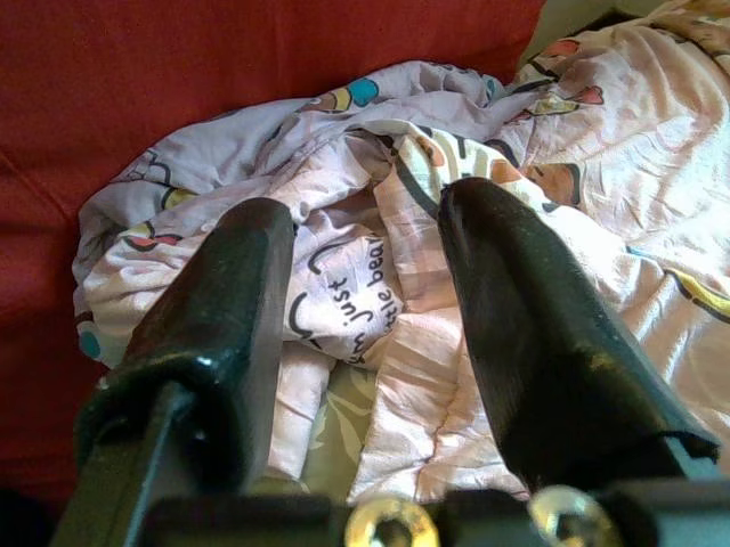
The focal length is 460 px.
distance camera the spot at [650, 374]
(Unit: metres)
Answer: 0.064
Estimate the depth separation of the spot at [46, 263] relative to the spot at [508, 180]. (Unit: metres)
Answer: 0.073
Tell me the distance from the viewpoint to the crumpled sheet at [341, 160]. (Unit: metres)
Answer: 0.368
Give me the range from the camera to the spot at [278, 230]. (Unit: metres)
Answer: 0.084
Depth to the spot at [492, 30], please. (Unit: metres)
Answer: 0.567
